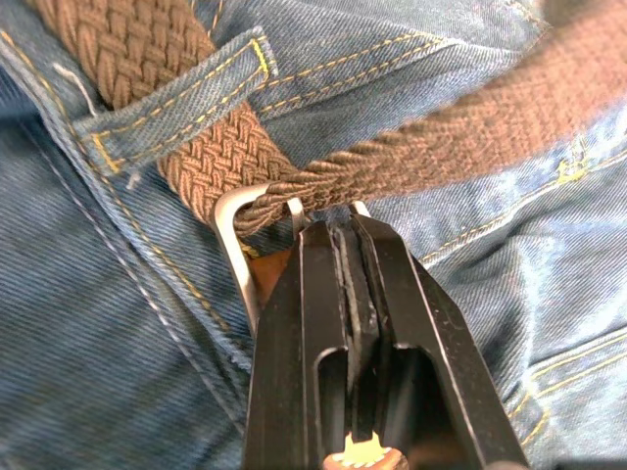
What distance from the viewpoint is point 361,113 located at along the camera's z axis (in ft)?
0.400

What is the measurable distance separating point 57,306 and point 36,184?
30mm

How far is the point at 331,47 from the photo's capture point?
0.119m

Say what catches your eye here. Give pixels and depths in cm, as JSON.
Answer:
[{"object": "silver buckle", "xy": [230, 232], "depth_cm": 8.9}]

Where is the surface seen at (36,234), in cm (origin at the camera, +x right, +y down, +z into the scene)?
(-6.6, 0.0, 9.0)

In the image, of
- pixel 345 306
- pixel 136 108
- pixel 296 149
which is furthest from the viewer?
pixel 296 149

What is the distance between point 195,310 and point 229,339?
0.011 metres

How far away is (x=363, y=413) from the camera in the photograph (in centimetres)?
6.6

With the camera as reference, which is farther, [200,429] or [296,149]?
[296,149]

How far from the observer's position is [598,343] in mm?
134

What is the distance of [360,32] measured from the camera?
0.122 m

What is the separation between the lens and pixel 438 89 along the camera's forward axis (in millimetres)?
130

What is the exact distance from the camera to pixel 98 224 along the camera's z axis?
0.095 m

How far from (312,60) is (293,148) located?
0.093ft

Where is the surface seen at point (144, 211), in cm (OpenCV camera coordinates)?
(-4.2, -0.5, 9.6)

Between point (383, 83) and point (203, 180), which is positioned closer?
point (203, 180)

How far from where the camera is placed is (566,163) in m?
0.154

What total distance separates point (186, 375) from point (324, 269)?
49mm
